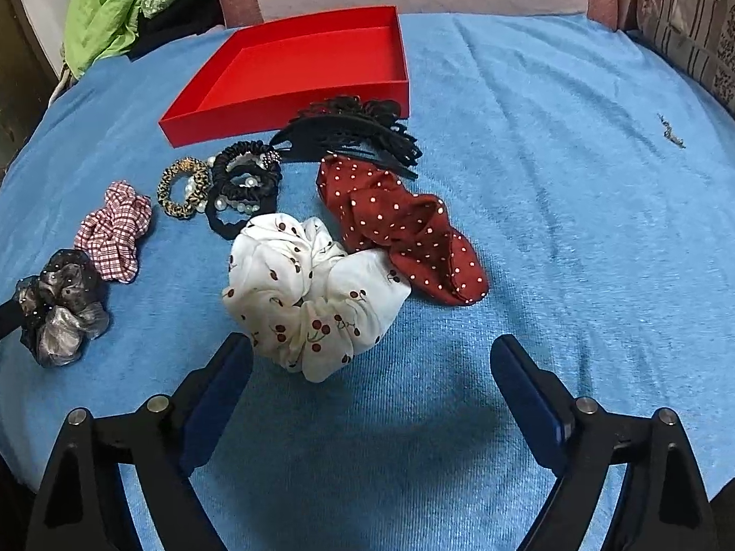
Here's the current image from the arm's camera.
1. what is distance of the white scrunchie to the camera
Maybe 129 millimeters.
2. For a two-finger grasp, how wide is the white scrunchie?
About 73 millimeters across.
